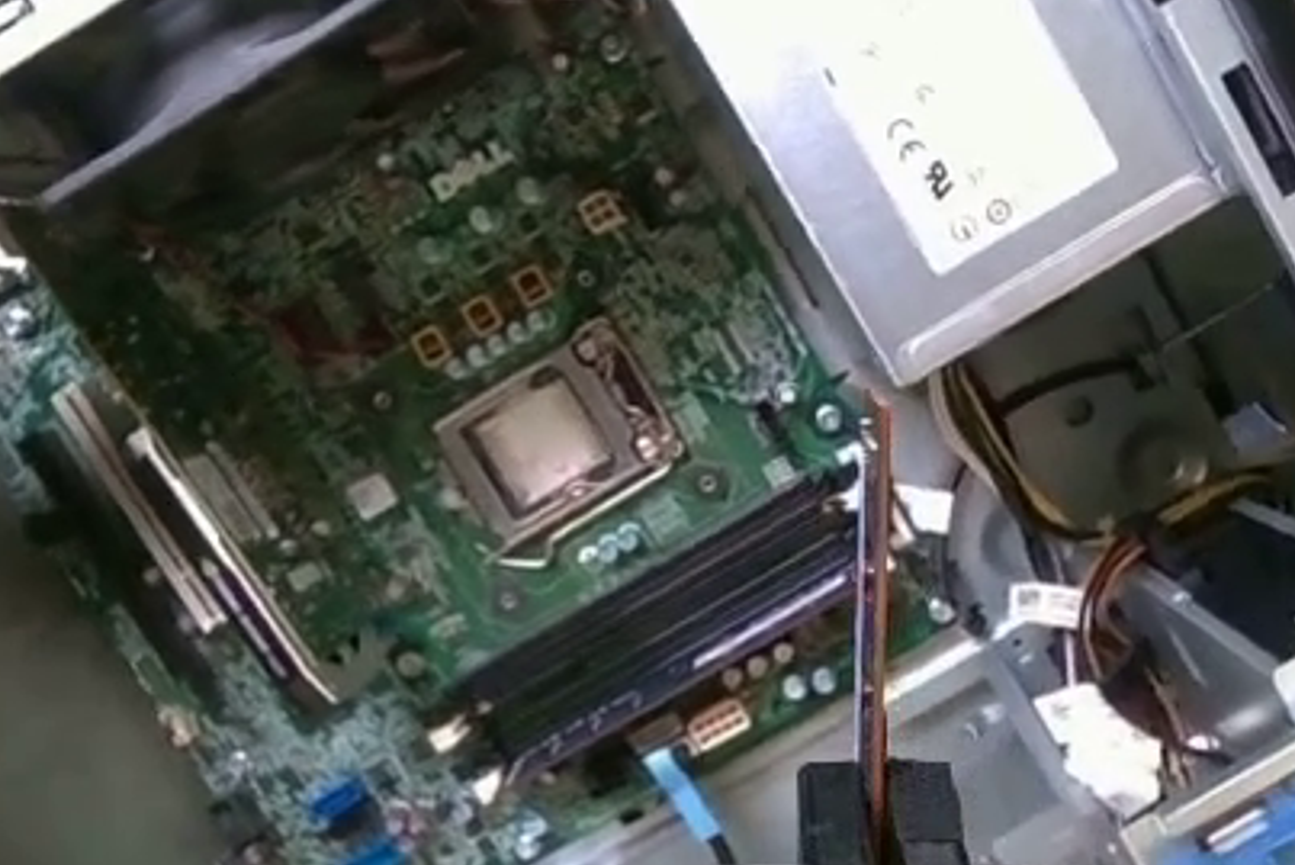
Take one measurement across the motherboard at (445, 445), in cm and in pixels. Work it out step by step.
True size ~ 24.4 cm
Edges: (110, 633), (770, 265)
Apparent size = sqrt((770 - 110)**2 + (633 - 265)**2) = 756 px
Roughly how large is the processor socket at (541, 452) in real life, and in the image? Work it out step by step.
True size ~ 6.7 cm
Edges: (471, 500), (648, 382)
Apparent size = sqrt((648 - 471)**2 + (500 - 382)**2) = 213 px
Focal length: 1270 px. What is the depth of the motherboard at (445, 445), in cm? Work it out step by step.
Distance = focal length * true size / apparent size = 1270 * 24.4 / 756 = 41.0 cm
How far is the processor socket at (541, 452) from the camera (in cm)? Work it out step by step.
Distance = focal length * true size / apparent size = 1270 * 6.7 / 213 = 39.9 cm
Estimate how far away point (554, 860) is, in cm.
42.9
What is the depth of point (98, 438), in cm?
39.0
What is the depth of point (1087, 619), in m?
0.39
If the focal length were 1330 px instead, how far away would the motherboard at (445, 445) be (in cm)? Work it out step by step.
Distance = focal length * true size / apparent size = 1330 * 24.4 / 756 = 42.9 cm
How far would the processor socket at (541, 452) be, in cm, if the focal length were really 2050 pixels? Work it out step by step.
Distance = focal length * true size / apparent size = 2050 * 6.7 / 213 = 64.5 cm
